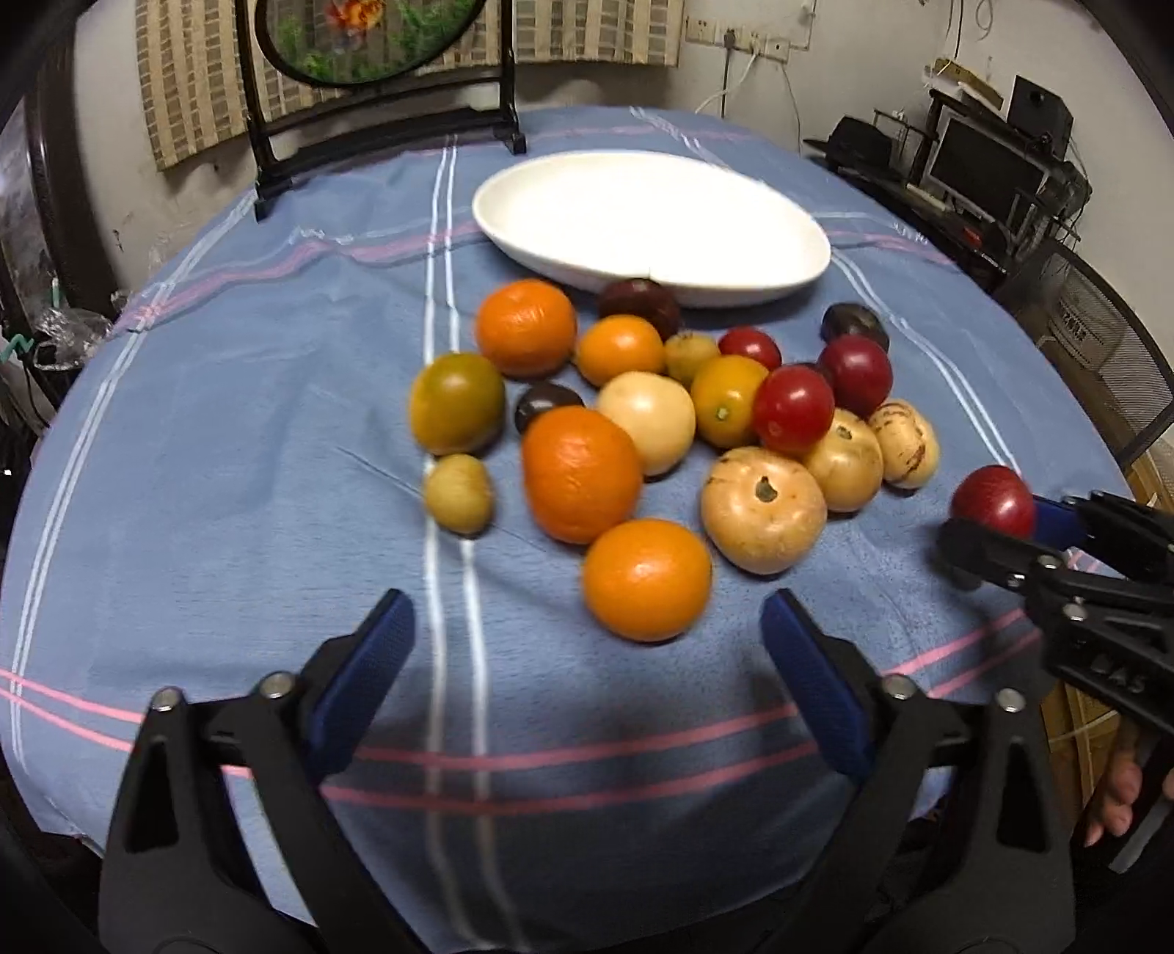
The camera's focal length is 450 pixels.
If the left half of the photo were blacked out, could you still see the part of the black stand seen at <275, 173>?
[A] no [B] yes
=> A
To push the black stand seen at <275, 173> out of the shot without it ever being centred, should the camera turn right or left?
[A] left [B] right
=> B
